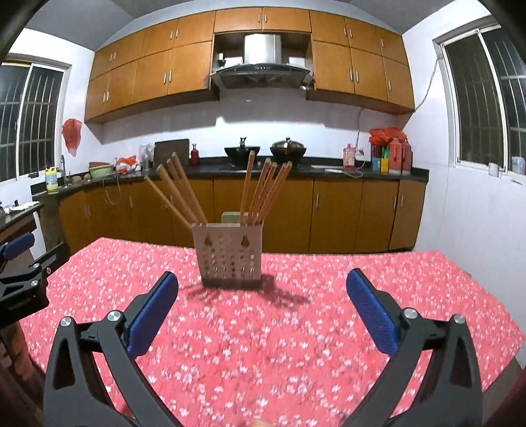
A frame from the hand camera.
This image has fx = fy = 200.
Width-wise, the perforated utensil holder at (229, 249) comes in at 125mm.
